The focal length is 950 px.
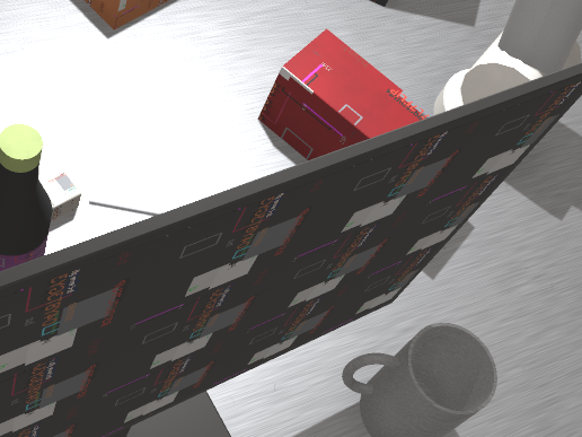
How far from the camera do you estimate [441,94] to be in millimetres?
1105

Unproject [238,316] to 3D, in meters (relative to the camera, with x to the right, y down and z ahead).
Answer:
(-0.035, 0.065, 0.636)

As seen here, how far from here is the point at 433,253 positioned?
0.791 metres

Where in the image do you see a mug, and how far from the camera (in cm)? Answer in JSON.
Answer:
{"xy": [440, 374], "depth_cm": 90.3}

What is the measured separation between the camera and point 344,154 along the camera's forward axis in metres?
0.492

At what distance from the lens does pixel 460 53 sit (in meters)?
1.184

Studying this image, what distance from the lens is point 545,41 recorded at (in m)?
0.966

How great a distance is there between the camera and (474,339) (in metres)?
0.841

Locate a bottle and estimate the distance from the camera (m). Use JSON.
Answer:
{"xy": [10, 207], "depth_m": 0.705}

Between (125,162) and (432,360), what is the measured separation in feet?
1.180

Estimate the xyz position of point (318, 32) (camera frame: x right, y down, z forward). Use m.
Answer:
(0.033, -0.221, 1.129)

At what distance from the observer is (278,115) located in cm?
101.2

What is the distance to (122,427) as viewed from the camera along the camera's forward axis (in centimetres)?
73.2

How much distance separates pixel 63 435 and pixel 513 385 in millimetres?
489
